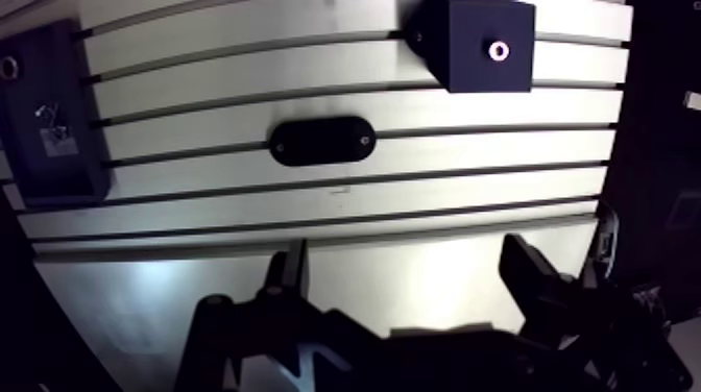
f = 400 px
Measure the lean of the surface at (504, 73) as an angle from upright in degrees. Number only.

88

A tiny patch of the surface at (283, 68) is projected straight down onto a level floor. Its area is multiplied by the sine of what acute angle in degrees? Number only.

90

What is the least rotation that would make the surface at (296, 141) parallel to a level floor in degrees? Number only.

15

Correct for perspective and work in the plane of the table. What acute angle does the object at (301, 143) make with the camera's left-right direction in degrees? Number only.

4

